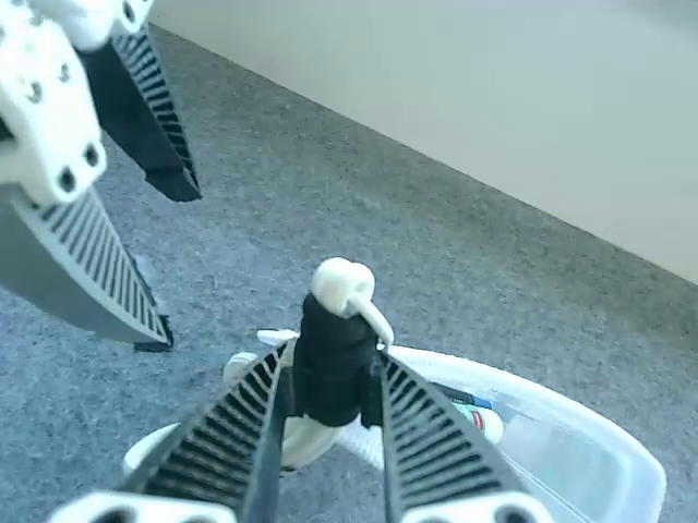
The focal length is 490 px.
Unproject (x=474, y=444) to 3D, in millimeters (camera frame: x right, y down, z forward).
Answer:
(20, 33, 89)

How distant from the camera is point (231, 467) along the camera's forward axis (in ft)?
0.28

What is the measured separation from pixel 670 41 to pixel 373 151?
279 mm

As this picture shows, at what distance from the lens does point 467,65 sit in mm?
510

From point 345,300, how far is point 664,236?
518 millimetres

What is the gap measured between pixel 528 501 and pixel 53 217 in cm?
10.5

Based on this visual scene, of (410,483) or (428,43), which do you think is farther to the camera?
(428,43)

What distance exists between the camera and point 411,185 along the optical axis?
0.49 m

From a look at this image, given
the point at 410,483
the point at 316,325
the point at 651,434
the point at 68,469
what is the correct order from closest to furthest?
1. the point at 410,483
2. the point at 316,325
3. the point at 68,469
4. the point at 651,434

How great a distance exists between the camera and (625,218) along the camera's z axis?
1.732 feet

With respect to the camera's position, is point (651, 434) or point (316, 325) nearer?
point (316, 325)

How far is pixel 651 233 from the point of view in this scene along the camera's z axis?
52.3 centimetres

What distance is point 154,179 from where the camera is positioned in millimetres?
187

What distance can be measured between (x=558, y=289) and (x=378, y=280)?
17.5cm

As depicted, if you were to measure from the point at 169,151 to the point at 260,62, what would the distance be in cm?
47.2

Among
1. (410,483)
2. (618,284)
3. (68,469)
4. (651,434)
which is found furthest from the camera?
(618,284)

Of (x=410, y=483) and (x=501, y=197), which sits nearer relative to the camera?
(x=410, y=483)

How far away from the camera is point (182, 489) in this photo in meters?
0.08

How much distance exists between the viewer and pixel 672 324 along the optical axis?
1.518 ft

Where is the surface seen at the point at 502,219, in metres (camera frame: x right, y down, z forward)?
(0.141, -0.043, 0.498)

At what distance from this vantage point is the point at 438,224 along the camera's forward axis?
465mm

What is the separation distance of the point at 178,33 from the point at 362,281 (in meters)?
0.62

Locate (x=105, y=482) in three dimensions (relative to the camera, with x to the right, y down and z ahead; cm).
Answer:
(-13.6, 11.6, 25.9)
